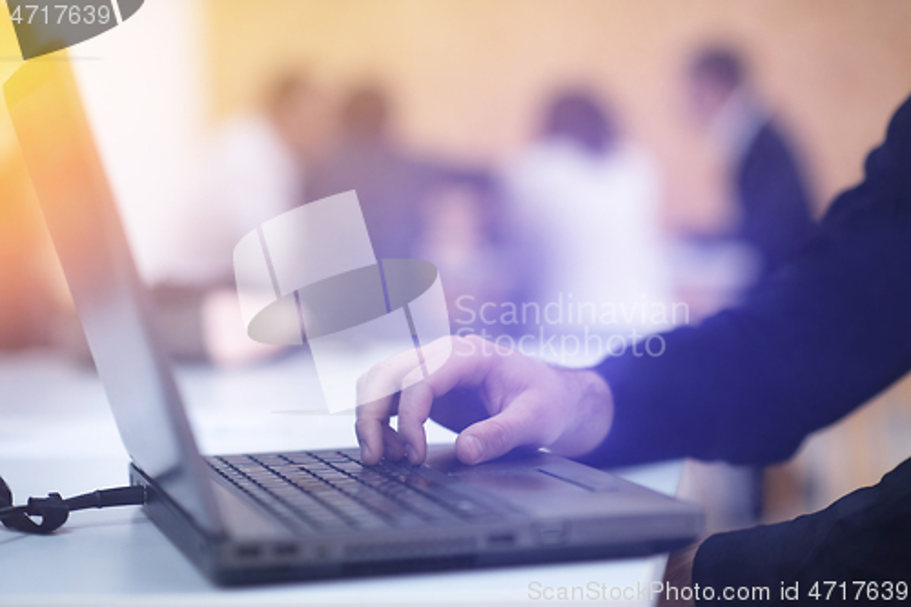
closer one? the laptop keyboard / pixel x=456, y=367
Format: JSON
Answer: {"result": "laptop keyboard"}
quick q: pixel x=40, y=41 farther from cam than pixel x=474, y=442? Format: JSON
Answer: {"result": false}
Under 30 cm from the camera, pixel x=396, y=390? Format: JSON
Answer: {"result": false}
